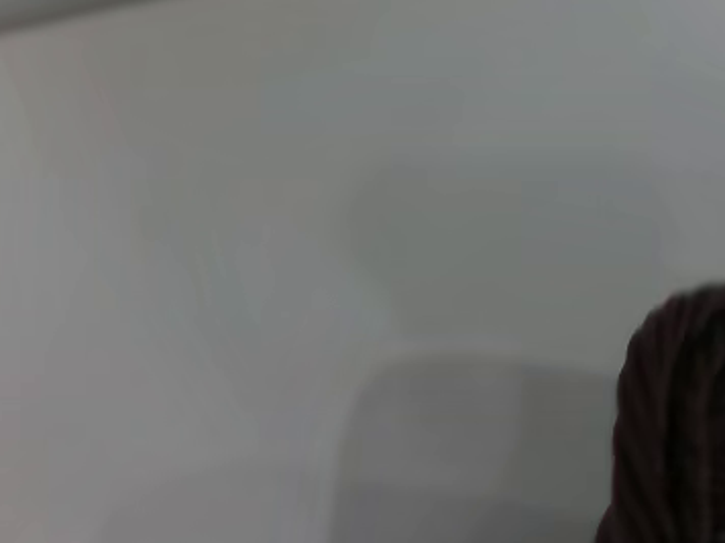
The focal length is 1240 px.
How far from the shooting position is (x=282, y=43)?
1.297 ft

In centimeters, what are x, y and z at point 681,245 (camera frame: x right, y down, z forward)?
(9.2, -0.8, 35.7)

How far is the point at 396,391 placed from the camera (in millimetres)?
327

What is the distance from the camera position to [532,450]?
316 mm

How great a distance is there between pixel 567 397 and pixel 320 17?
15.6 centimetres

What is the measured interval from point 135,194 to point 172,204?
11 millimetres

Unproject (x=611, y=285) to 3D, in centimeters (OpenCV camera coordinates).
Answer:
(7.0, 0.4, 34.8)

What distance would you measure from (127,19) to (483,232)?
0.133 metres

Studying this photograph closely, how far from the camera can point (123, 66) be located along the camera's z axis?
1.251 ft

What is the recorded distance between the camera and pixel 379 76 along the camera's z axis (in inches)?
15.44

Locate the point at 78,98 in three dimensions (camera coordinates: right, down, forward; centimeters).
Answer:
(-8.4, -5.1, 37.1)

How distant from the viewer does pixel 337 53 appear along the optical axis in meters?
0.396

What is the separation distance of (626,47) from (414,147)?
83 mm

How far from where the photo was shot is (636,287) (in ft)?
1.139

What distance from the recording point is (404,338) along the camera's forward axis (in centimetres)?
33.7

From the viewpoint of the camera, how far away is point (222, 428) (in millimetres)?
316

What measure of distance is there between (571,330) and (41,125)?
0.163 m

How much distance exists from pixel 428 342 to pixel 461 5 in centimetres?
13.3
